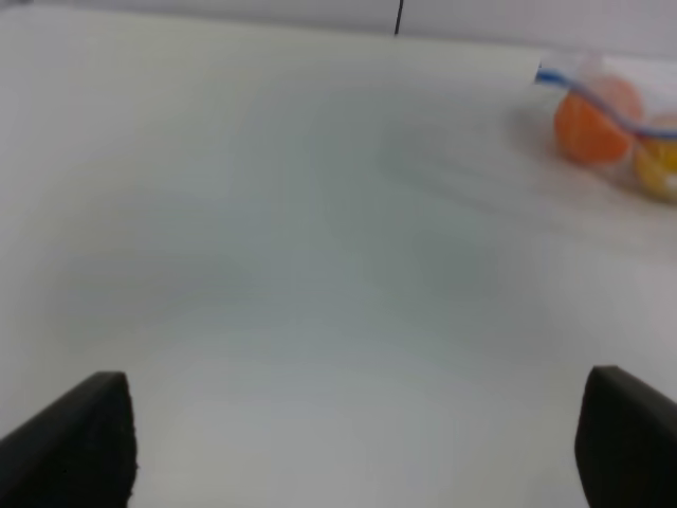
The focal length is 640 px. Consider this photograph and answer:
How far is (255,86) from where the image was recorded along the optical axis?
1.703 feet

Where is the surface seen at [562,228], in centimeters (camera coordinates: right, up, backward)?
(14.4, 1.4, -41.3)

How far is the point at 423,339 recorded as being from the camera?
13.46 inches

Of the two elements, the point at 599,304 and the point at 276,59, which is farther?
the point at 276,59

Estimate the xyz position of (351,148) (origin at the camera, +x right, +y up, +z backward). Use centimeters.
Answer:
(1.0, 7.3, -46.3)

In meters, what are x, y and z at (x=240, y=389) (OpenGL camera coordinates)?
(-0.047, -0.068, -0.312)

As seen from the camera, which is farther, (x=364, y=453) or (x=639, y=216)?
(x=639, y=216)

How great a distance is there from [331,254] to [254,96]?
0.617 ft

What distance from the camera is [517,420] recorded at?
0.31 metres

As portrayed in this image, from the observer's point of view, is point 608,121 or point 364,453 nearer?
point 364,453

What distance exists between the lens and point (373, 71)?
545 mm

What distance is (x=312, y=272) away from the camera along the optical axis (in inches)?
14.59

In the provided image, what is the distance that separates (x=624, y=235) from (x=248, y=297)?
242 millimetres

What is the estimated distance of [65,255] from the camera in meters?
0.37

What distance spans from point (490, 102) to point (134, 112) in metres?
0.28

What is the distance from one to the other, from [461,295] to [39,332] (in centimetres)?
22.5

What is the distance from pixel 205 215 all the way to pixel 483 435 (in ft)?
0.69

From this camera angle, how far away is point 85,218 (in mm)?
391

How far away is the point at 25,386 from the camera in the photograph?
30.7 centimetres

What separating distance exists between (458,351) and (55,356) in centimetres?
20.3

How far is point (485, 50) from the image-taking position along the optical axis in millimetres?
585
